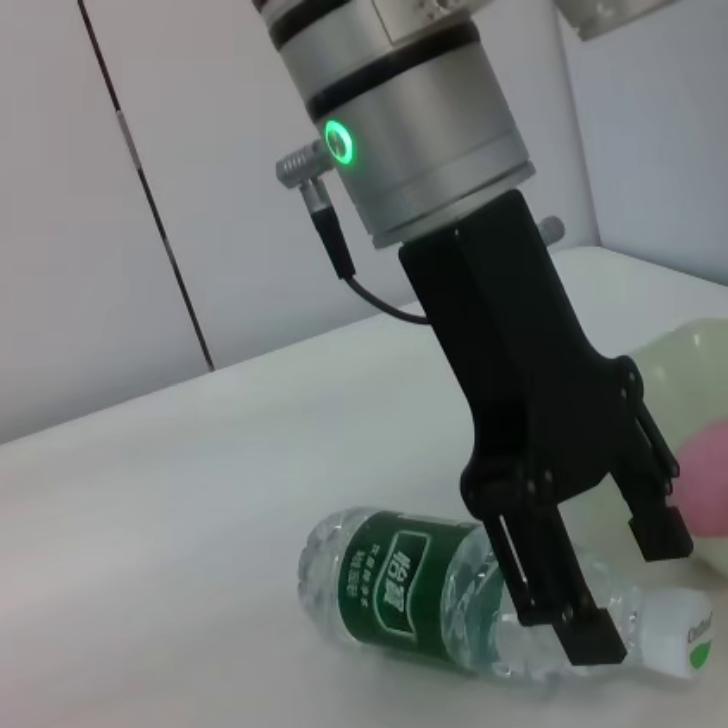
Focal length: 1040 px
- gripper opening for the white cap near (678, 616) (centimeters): 2.7
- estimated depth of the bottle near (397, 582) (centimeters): 42.5
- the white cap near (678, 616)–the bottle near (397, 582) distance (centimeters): 11.4
